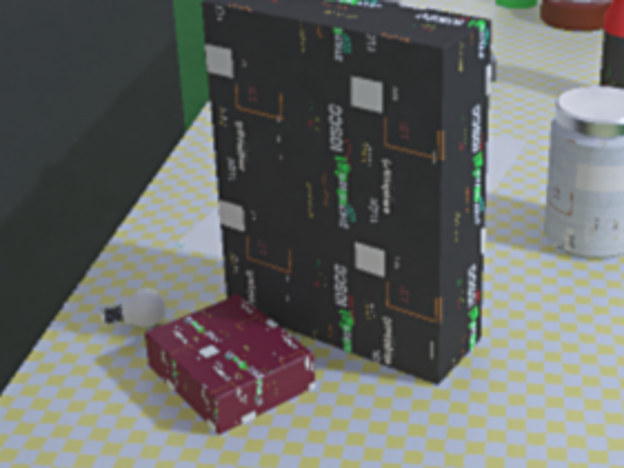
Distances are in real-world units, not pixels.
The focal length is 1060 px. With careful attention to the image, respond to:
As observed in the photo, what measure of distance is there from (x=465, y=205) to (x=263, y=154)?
0.137m

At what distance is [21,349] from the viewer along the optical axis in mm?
1352

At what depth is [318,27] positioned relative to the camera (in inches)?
24.32

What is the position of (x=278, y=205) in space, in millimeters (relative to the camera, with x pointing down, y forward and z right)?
(-19, 701, -22)

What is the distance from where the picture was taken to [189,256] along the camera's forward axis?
0.844 metres

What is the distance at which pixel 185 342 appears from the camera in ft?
2.276

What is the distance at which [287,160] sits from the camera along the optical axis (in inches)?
26.73

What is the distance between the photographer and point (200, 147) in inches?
40.23

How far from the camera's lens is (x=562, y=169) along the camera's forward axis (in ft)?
2.581

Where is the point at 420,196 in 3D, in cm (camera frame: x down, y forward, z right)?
(-2.2, 62.7, 6.5)

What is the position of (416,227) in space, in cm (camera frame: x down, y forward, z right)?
(-0.4, 63.9, 6.3)

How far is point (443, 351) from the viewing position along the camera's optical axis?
67.8 centimetres

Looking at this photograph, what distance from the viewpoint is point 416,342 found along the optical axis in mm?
680
